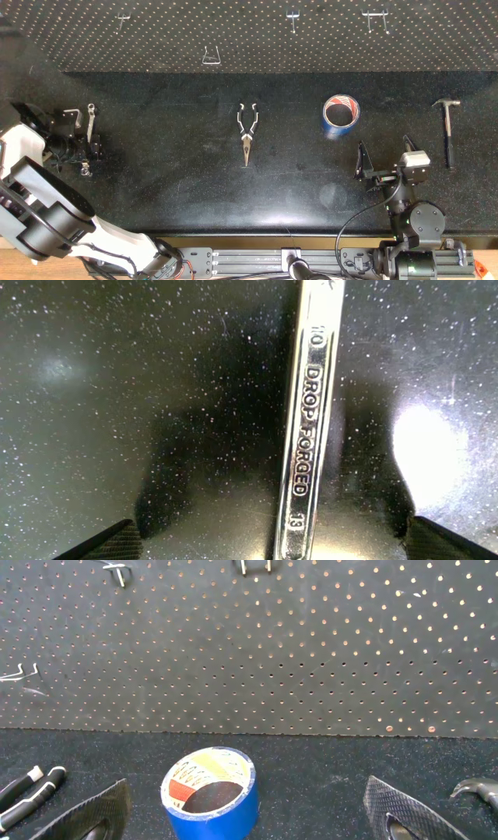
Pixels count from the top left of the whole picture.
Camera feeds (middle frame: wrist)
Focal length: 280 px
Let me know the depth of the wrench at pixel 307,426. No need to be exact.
0.08 m
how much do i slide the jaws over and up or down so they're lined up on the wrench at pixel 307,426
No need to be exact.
0.01 m right, 0.04 m up
